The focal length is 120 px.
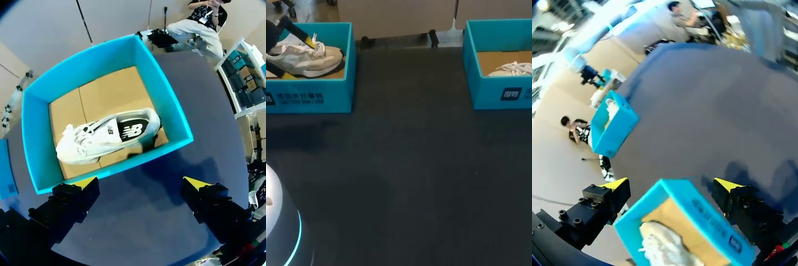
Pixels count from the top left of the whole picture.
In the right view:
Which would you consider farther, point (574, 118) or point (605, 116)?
point (574, 118)

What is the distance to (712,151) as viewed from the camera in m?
0.345

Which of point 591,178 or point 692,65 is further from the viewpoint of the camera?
point 591,178

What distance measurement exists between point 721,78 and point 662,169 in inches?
17.61

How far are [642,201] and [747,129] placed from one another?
0.378m

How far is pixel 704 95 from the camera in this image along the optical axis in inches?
17.26

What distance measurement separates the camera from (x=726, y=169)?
0.980 feet

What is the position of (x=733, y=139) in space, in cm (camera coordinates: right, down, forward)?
(21.1, 2.0, 31.5)

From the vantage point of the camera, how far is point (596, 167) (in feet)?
6.446

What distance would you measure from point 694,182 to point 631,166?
321mm

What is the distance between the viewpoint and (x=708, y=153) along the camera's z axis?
1.154ft

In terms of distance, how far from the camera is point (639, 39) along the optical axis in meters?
1.684

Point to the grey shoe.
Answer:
(659, 243)

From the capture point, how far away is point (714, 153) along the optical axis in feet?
1.116

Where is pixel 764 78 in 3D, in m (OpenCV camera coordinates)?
(0.383, -0.222, 0.294)

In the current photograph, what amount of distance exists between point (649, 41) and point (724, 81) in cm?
216.7

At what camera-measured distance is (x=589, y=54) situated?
5.073ft

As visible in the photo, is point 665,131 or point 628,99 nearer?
point 665,131
